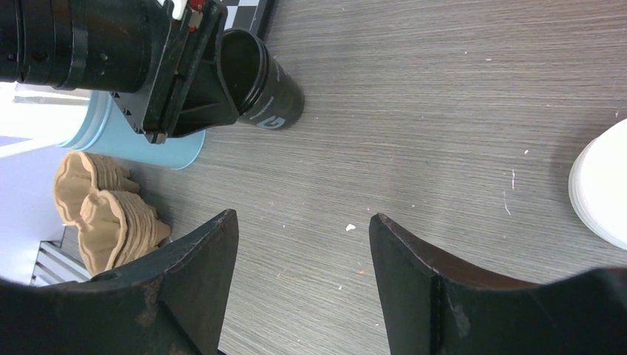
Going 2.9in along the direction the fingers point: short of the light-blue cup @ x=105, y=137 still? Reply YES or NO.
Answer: YES
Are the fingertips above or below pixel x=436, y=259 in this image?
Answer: above
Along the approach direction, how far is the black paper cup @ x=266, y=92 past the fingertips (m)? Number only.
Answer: 0.179
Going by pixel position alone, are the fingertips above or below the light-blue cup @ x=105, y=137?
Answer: below
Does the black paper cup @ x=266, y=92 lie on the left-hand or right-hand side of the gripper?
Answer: left
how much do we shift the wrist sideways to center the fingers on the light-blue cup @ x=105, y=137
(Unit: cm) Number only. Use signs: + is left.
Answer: +22.5
